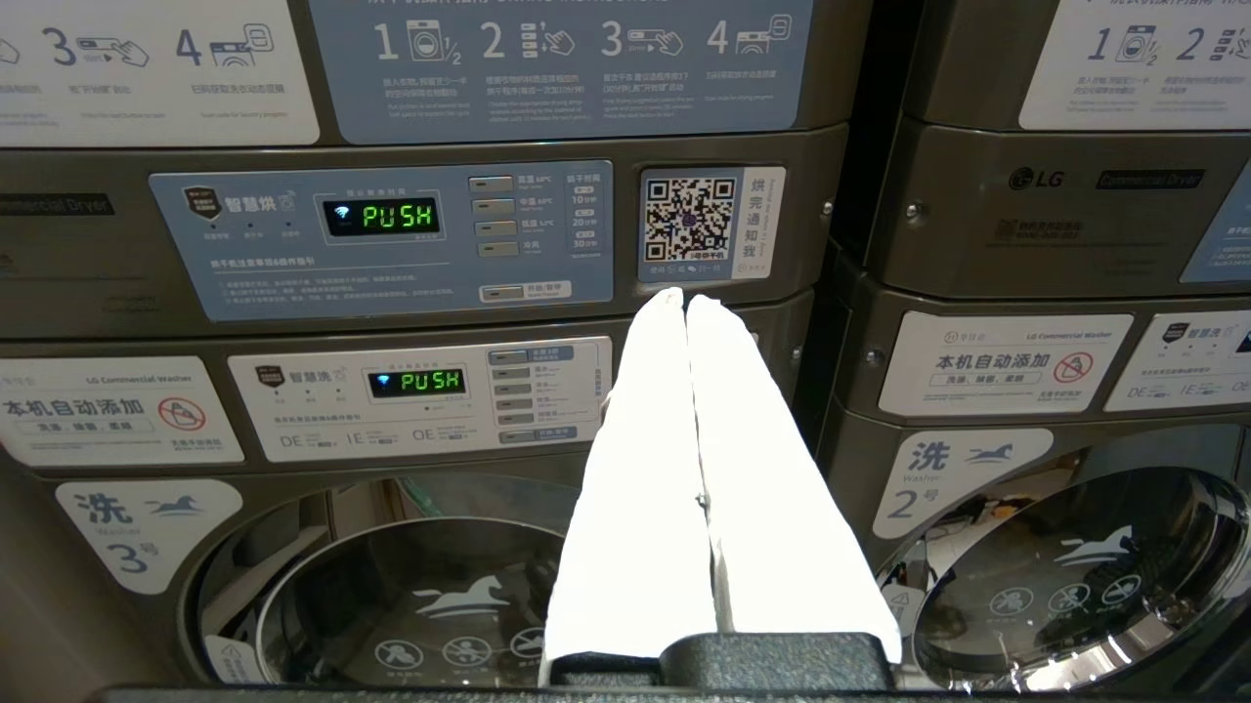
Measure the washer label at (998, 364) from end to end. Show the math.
Real size ~ 19.2 cm
Edge pixels: (890, 363), (1107, 366)
Size in the image = sqrt((1107 - 890)**2 + (366 - 363)**2) = 217 px
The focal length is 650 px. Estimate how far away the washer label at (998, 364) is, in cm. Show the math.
Depth = focal length * real size / size in the image = 650 * 19.2 / 217 = 57.5 cm
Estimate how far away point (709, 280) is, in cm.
47.7
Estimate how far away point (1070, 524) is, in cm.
70.8
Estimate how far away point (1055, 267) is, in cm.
49.2
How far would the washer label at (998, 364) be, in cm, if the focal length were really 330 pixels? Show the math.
Depth = focal length * real size / size in the image = 330 * 19.2 / 217 = 29.2 cm
